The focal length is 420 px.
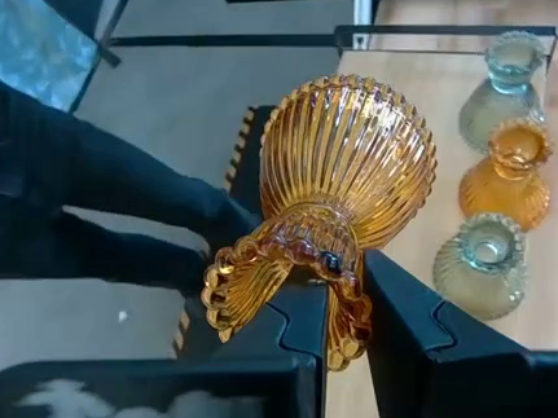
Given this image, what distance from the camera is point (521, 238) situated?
23.9 centimetres

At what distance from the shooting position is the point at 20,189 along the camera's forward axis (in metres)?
0.803

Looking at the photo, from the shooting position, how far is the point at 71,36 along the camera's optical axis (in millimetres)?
1949

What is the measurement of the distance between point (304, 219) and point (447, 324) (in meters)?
0.050

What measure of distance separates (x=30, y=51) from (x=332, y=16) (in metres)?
1.283

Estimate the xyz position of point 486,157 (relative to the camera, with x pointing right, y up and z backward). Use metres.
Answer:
(0.178, 0.045, -0.350)

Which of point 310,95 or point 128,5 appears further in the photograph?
point 128,5

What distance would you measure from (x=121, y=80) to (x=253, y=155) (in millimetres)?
907

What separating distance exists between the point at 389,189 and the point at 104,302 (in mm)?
1651

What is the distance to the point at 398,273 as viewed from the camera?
8.8cm

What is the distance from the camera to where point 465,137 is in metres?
0.360

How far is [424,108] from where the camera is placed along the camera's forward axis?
0.386 metres

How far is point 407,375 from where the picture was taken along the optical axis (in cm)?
6.8

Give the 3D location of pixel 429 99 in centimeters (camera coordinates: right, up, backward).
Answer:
(14.2, 10.4, -38.8)

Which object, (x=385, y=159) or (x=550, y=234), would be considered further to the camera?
(x=550, y=234)

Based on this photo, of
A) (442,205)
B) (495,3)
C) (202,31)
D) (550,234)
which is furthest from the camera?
(202,31)

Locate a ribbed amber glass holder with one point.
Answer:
[345, 165]

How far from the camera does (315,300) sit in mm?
76
